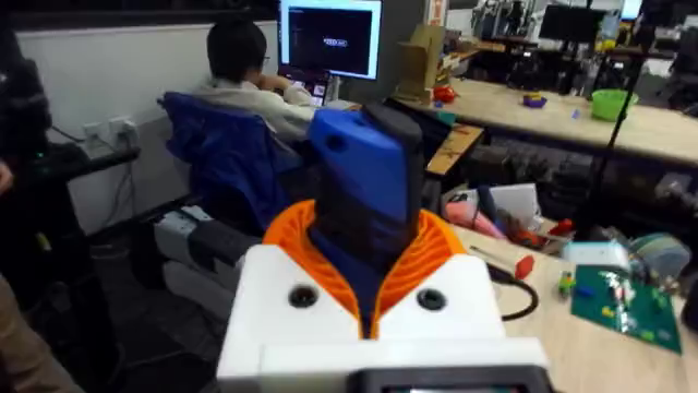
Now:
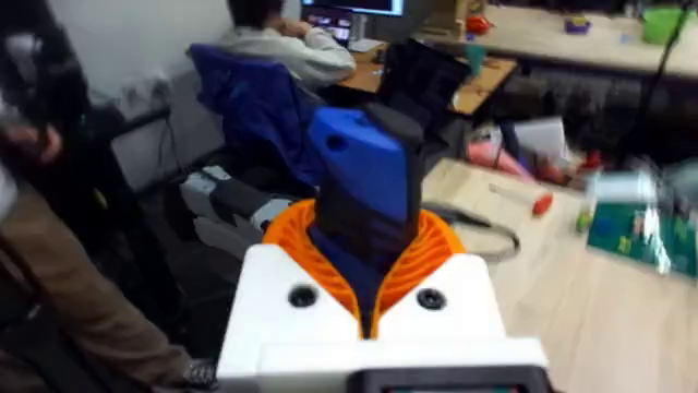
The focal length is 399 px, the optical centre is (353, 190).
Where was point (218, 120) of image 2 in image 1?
[185, 170]
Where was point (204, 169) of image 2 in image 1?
[182, 208]
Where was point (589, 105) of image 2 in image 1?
[545, 175]
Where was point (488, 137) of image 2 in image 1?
[464, 197]
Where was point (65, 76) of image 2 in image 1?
[29, 110]
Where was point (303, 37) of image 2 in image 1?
[282, 92]
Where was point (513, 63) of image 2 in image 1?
[480, 129]
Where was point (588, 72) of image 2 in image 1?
[547, 144]
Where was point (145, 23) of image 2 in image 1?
[118, 68]
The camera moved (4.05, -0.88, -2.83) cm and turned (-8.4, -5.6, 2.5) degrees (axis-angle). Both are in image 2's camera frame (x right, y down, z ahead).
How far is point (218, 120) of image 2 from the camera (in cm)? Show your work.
Same point in image 1: (185, 170)
Lens distortion: small
With the camera's turn undone = (185, 170) rotated by (8.4, 5.6, -2.5) degrees = (225, 119)
Shift in x = 225 − 218 = 7 px, too small to triangulate
Depth ≈ 258.2 cm
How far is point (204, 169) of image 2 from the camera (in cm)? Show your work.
Same point in image 1: (182, 208)
Lens distortion: small
With the camera's turn undone = (182, 208) rotated by (8.4, 5.6, -2.5) degrees = (226, 156)
Shift in x = 226 − 204 = 22 px
Pixels from centre = 226 − 353 = -127 px
Depth = (focal length × move right − pixels from centre × move ahead) ÷ shift = (399 × 4.05 − (-127) × (-2.83)) ÷ 22 = (1615.95 − 359.41) ÷ 22 = 1256.54 ÷ 22 = 57.1 cm
